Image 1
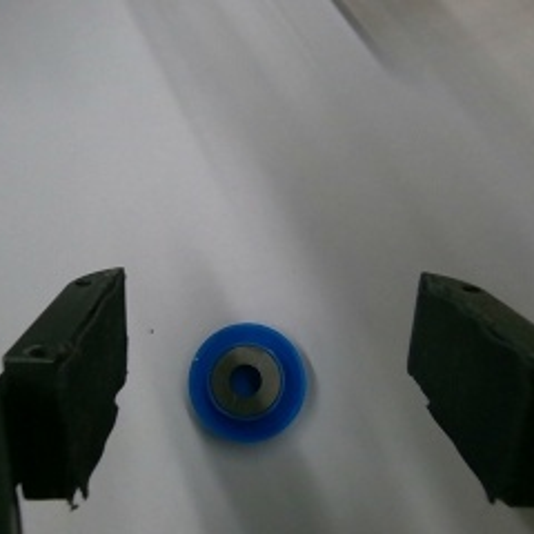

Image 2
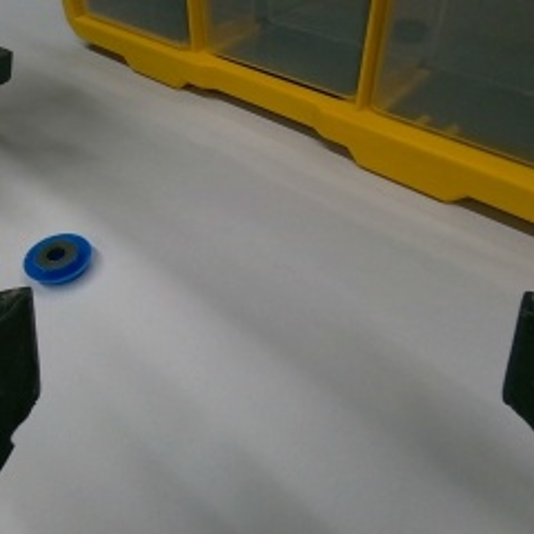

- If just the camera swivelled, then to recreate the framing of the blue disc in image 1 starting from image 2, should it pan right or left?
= left
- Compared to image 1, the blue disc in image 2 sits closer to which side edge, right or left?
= left
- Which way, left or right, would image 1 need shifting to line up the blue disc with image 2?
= left
